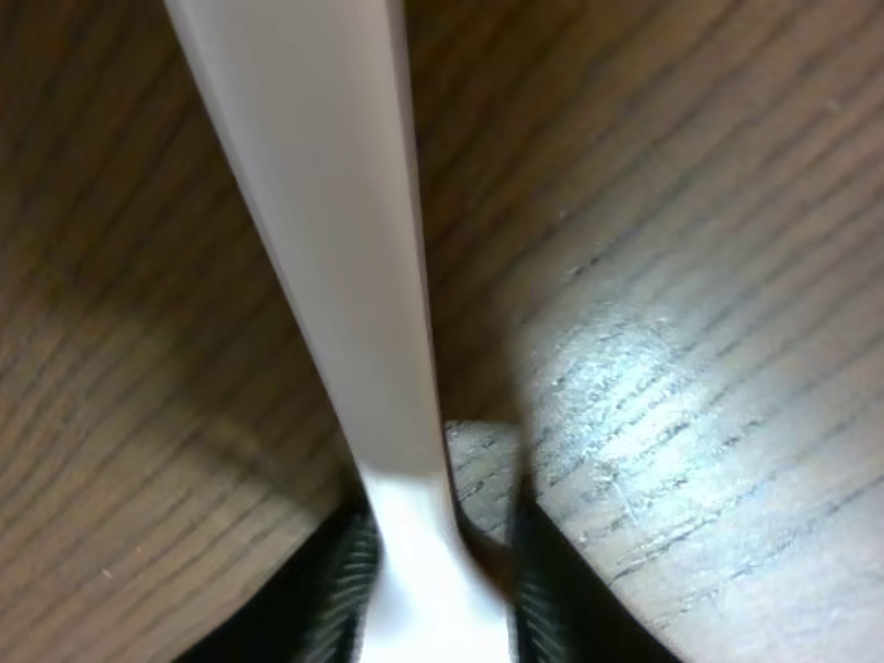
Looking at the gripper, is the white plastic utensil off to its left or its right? Left.
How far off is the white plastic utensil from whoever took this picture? 6.2 cm.
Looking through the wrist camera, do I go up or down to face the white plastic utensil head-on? Up.
